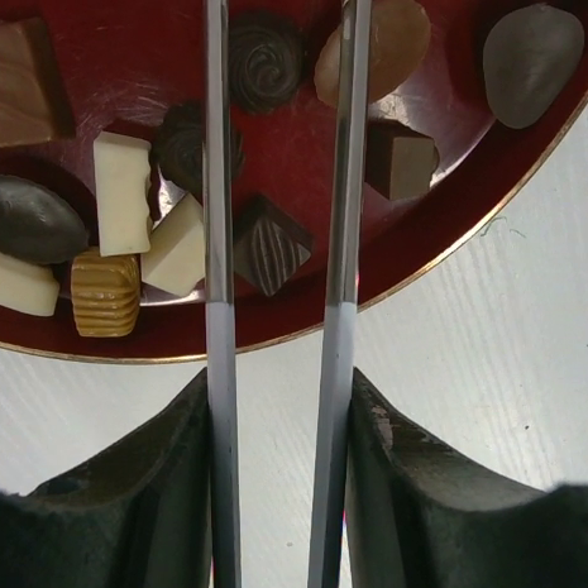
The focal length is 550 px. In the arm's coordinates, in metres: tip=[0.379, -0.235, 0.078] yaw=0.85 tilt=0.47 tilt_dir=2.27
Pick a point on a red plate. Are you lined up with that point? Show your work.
Red plate: at (128, 43)
Spot straight below the gripper: (271, 299)
Offset right in the image ≈ -0.042 m
Offset up in the image ≈ 0.083 m
Image right, in the arm's axes = (cos(yaw), sin(yaw)) = (cos(0.85), sin(0.85)) = (0.660, 0.751)
Image up, in the arm's axes = (-sin(yaw), cos(yaw)) = (-0.751, 0.660)
Move = offset right × image right + offset up × image up = -0.042 × (0.660, 0.751) + 0.083 × (-0.751, 0.660) = (-0.090, 0.023) m
New position = tip + move = (0.379, -0.235) + (-0.090, 0.023) = (0.289, -0.212) m
Distance to move = √((-0.090)² + 0.023²) = 0.093 m
Lined up (within 0.02 m)? 0.093 ≥ 0.02, so no
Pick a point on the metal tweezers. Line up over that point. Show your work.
Metal tweezers: at (340, 302)
Spot straight below the gripper: (271, 299)
Offset right in the image ≈ 0.011 m
Offset up in the image ≈ 0.032 m
Image right, in the arm's axes = (cos(yaw), sin(yaw)) = (cos(0.85), sin(0.85)) = (0.660, 0.751)
Image up, in the arm's axes = (-sin(yaw), cos(yaw)) = (-0.751, 0.660)
Move = offset right × image right + offset up × image up = 0.011 × (0.660, 0.751) + 0.032 × (-0.751, 0.660) = (-0.017, 0.029) m
New position = tip + move = (0.379, -0.235) + (-0.017, 0.029) = (0.362, -0.206) m
Distance to move = √((-0.017)² + 0.029²) = 0.034 m
Lined up before the move (within 0.02 m)? 0.034 ≥ 0.02, so no
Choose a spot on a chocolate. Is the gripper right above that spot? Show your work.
Chocolate: at (9, 47)
Spot straight below the gripper: (271, 299)
Offset right in the image ≈ -0.072 m
Offset up in the image ≈ 0.082 m
Image right, in the arm's axes = (cos(yaw), sin(yaw)) = (cos(0.85), sin(0.85)) = (0.660, 0.751)
Image up, in the arm's axes = (-sin(yaw), cos(yaw)) = (-0.751, 0.660)
Move = offset right × image right + offset up × image up = -0.072 × (0.660, 0.751) + 0.082 × (-0.751, 0.660) = (-0.109, 0.000) m
New position = tip + move = (0.379, -0.235) + (-0.109, 0.000) = (0.270, -0.235) m
Distance to move = √((-0.109)² + 0.000²) = 0.109 m
Lined up (within 0.02 m)? 0.109 ≥ 0.02, so no
